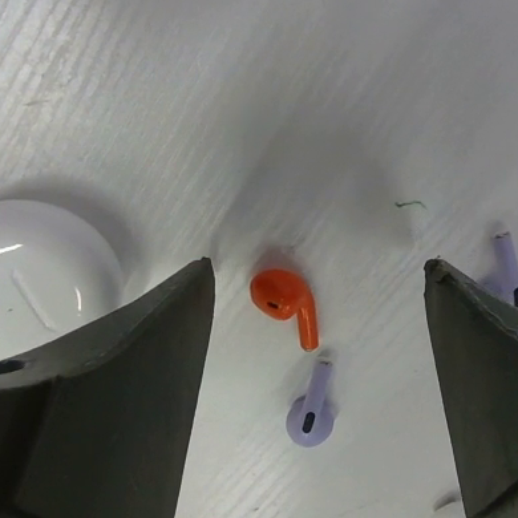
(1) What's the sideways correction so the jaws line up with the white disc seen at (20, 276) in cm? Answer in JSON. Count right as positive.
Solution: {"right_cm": -7.6}
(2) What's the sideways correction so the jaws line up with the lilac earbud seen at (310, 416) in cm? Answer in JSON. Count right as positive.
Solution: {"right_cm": -0.3}
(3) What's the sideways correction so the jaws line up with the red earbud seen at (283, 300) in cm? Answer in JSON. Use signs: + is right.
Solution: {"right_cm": -1.1}
